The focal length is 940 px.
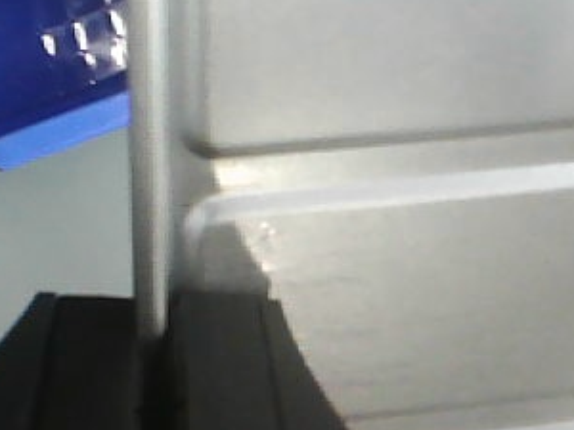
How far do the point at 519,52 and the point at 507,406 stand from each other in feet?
0.198

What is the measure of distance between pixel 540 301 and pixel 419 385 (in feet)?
0.077

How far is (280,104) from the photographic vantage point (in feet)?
0.440

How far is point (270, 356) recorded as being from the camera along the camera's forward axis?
98 mm

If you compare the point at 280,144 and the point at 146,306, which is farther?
the point at 280,144

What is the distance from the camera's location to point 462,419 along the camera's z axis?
6.47 inches

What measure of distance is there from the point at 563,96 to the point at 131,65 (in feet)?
0.231

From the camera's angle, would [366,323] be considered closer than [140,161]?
No

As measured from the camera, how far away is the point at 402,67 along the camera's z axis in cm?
13.8

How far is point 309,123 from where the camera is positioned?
0.450 feet

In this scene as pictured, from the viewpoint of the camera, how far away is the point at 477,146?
146 millimetres

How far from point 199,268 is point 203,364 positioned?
0.024 meters

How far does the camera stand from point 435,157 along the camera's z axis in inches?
5.69

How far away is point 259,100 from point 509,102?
0.126 feet

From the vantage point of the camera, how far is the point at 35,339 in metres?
0.099

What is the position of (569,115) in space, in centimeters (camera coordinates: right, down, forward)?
(4.2, -1.5, 14.9)

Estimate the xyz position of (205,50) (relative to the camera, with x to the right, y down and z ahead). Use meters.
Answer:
(-0.011, -0.022, 0.125)

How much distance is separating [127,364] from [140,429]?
10 mm

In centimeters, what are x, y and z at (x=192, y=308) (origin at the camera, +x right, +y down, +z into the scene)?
(-1.0, 1.0, 10.5)

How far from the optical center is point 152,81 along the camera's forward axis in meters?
0.109

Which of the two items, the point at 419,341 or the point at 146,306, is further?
the point at 419,341
